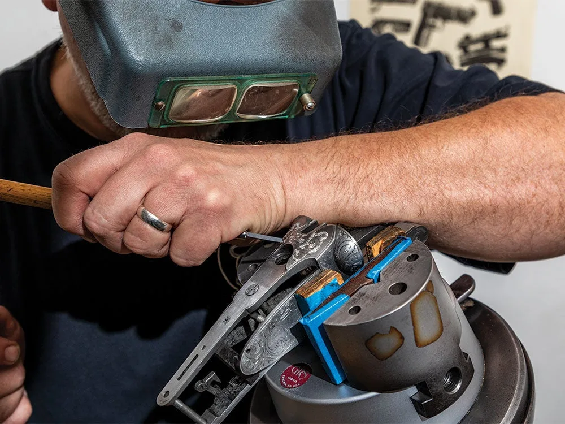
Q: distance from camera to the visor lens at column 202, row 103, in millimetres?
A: 494 mm
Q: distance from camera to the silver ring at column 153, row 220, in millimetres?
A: 436 mm
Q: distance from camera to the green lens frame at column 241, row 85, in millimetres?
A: 489 mm
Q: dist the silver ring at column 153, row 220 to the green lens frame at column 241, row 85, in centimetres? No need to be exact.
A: 10 cm
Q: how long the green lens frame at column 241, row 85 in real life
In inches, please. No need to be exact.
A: 4 in
